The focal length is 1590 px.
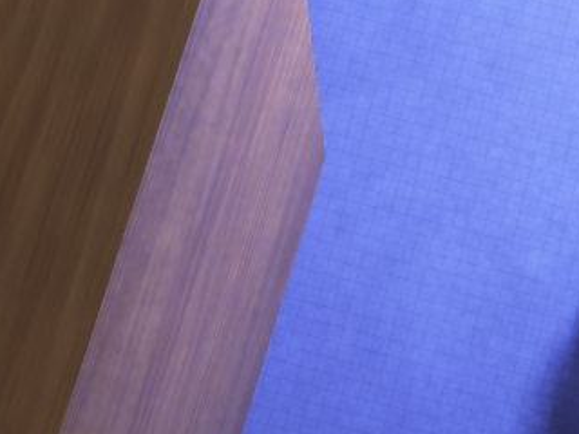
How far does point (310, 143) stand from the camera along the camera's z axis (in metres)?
0.837

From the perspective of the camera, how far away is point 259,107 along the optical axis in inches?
24.34

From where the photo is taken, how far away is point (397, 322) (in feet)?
3.016

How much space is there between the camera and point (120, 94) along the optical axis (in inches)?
17.42
